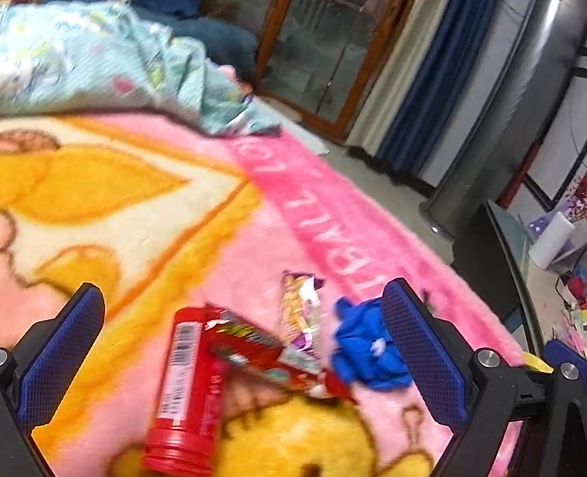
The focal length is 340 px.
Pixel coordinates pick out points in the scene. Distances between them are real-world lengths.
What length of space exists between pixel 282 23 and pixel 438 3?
1.166 m

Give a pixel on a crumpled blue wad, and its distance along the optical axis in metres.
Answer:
(366, 349), 0.223 metres

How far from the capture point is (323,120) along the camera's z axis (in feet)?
7.679

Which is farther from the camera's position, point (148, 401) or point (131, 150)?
point (131, 150)

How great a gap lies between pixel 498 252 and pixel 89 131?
122.2cm

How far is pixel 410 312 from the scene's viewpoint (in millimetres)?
100

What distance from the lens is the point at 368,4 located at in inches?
76.56

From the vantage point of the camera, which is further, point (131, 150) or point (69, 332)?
point (131, 150)

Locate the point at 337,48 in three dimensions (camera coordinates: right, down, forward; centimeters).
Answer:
(36.1, -134.6, 217.3)

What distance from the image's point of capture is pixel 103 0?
59.03 inches

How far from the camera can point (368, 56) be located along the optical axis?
6.795 ft

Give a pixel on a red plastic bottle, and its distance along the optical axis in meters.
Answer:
[187,397], 0.140 meters

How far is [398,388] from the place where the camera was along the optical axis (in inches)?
9.08

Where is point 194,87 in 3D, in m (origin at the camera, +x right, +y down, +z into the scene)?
(-0.121, -0.188, 0.381)

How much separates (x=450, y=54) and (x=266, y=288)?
1994 mm

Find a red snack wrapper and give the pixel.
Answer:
[266, 349]

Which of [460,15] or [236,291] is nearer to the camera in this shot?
[236,291]

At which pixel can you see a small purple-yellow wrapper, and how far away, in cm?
(299, 314), 22.4 cm

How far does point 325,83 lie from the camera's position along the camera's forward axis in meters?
2.320

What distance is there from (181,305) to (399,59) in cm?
205.9

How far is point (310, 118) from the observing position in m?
2.351
